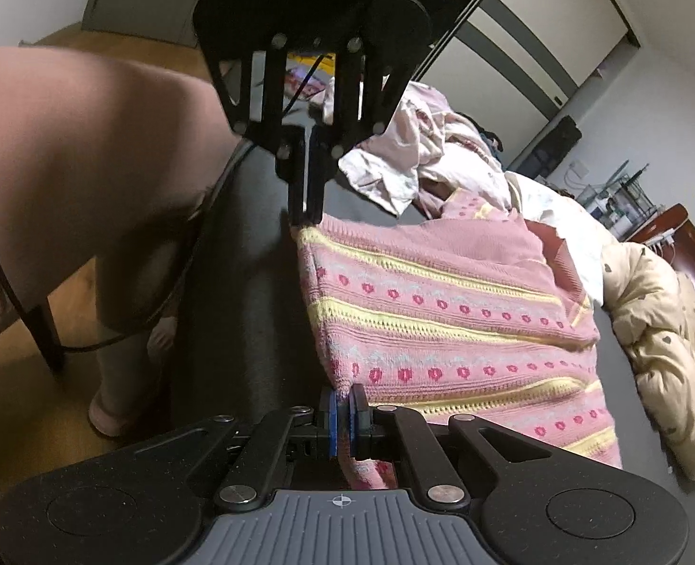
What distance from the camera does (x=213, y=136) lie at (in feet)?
0.937

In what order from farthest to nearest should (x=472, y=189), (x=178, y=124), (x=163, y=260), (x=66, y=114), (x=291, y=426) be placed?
1. (x=472, y=189)
2. (x=163, y=260)
3. (x=178, y=124)
4. (x=66, y=114)
5. (x=291, y=426)

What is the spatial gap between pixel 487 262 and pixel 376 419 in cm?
21.0

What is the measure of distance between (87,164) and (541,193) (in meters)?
0.584

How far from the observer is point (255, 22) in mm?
138

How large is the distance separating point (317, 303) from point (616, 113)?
107.31 inches

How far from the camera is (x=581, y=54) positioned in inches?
62.71

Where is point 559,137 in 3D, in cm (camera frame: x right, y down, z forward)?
(146.6, -102.9, 200.4)

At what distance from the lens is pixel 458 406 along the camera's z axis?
15.4 centimetres

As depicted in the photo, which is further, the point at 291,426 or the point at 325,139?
the point at 325,139

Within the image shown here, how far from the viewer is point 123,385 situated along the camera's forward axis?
442 millimetres

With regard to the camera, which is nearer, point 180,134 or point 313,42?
point 313,42

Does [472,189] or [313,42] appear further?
[472,189]

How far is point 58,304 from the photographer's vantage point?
540mm

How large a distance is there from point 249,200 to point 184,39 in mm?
2265

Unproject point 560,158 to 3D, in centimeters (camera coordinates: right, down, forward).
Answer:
(150.4, -90.1, 209.3)

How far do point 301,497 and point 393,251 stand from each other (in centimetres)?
16.8

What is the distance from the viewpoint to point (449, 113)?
16.86 inches

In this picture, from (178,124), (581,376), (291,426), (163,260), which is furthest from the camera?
(163,260)

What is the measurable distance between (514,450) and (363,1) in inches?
8.06

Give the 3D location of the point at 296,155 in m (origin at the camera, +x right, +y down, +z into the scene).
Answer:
(-0.027, -0.069, 0.185)

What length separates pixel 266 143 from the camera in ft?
0.583

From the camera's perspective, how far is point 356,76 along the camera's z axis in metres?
0.167
